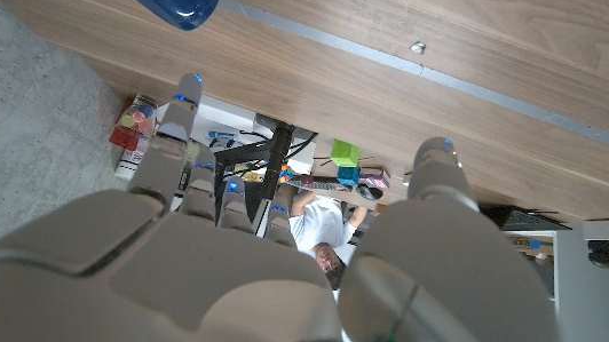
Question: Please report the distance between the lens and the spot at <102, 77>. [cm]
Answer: 65.7

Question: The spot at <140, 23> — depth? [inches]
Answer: 15.0

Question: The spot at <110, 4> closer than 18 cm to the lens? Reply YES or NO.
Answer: NO

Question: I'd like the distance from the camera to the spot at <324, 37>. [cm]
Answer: 33.0

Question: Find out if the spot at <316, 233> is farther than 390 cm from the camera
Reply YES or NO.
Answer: NO

